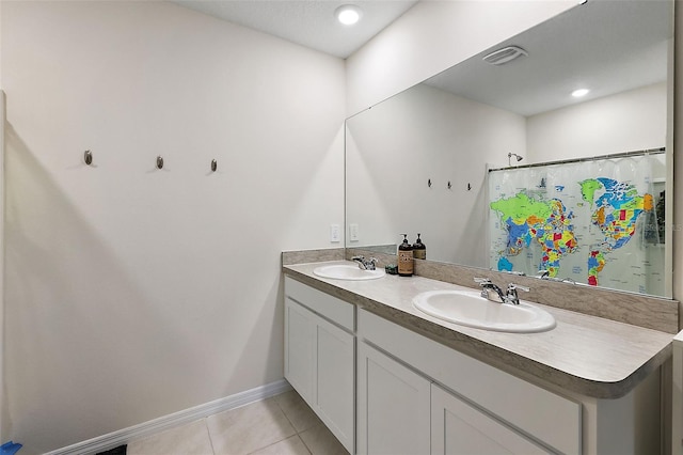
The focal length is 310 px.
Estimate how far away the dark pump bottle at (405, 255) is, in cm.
178.5
